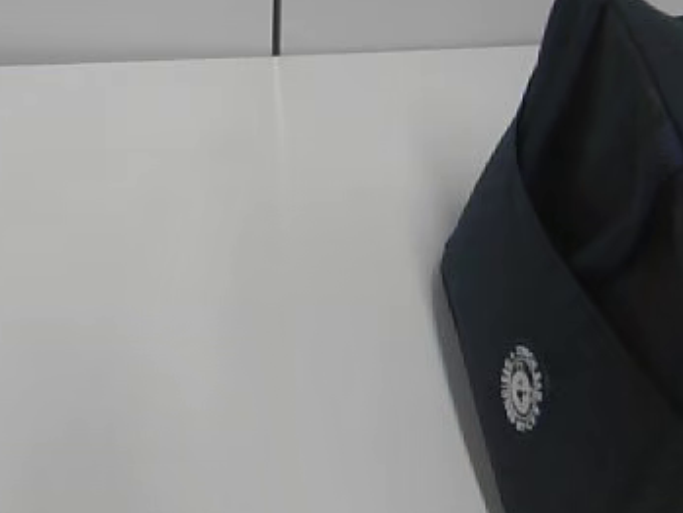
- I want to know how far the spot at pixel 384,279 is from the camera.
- 48.6 cm
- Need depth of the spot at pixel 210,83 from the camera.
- 60.2 cm
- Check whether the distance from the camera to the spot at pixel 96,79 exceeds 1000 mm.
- no
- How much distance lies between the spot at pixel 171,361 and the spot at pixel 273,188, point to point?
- 13.4 cm
